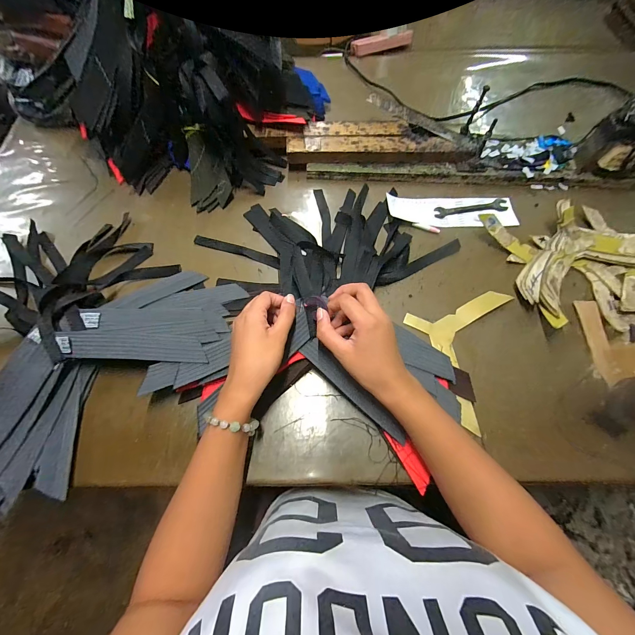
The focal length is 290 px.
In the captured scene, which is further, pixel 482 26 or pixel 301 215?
pixel 482 26

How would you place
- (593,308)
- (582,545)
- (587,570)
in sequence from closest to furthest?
(587,570) → (593,308) → (582,545)

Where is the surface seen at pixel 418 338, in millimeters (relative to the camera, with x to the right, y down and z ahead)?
(139, 30, 402)

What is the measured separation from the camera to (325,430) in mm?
357

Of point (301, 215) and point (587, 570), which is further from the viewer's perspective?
point (301, 215)

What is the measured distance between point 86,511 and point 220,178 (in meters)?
0.494

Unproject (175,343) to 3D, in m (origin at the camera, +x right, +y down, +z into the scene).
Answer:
(-0.178, 0.032, 0.366)

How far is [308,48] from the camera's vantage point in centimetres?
66.6

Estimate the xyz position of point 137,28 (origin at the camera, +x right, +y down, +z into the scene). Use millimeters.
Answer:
(-244, -393, 397)

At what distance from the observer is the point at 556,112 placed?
0.598 meters

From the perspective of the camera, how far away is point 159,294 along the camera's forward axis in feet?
1.363

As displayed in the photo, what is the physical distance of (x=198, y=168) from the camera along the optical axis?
0.502m

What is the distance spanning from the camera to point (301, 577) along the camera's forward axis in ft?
0.631

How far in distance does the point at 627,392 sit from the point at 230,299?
1.706 ft

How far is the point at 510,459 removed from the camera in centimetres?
34.0

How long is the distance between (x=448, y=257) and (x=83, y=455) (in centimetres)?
55.4

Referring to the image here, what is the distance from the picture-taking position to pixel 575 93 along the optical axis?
0.602 m

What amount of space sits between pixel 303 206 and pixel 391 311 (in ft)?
0.765

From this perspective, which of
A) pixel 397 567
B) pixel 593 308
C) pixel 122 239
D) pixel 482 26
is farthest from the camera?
pixel 482 26

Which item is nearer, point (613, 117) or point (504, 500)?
point (504, 500)

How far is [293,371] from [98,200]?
1.553 feet

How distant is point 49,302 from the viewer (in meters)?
0.375

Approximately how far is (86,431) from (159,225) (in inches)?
12.46
